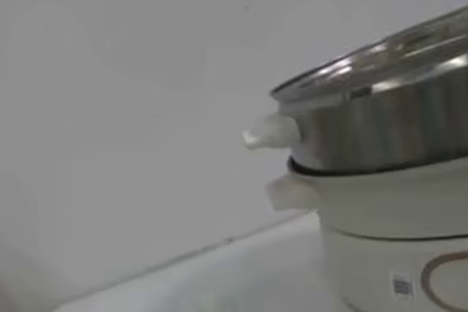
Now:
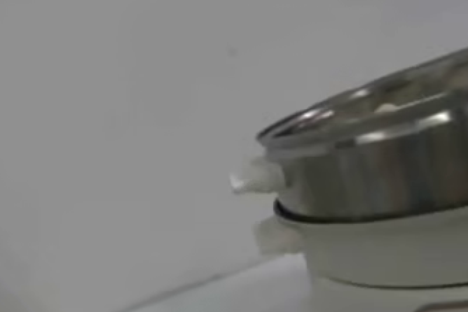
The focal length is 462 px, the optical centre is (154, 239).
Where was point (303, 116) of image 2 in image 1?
[319, 73]
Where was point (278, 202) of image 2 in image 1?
[292, 158]
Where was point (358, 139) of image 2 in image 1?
[373, 87]
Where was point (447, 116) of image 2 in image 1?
[467, 60]
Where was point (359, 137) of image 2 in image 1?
[375, 85]
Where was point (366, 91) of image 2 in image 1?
[384, 46]
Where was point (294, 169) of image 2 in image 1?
[309, 122]
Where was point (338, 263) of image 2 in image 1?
[352, 217]
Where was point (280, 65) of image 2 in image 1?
[296, 21]
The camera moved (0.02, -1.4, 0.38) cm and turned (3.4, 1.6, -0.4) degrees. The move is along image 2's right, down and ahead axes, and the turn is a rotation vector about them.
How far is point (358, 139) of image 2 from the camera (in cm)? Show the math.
In image 1: (373, 87)
Lens distortion: small
With the camera's turn undone = (373, 87) rotated by (-3.4, -1.6, 0.4) degrees = (355, 120)
Parallax in y = 120 - 139 = -19 px
Pixels from centre = 120 - 239 = -119 px
Depth = (focal length · move down - pixels from centre · move ahead) / parallax = (462 · (-1.4) - (-119) · 0.38) / (-19) = (-646.8 - (-45.22)) / (-19) = -601.58 / (-19) = 31.7 cm
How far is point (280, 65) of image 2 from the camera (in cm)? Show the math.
In image 1: (296, 21)
Lens distortion: small
With the camera's turn undone = (296, 21) rotated by (-3.4, -1.6, 0.4) degrees = (280, 56)
Parallax in y = 56 - 65 = -9 px, too small to triangulate
Depth by eye ≈ 67.3 cm
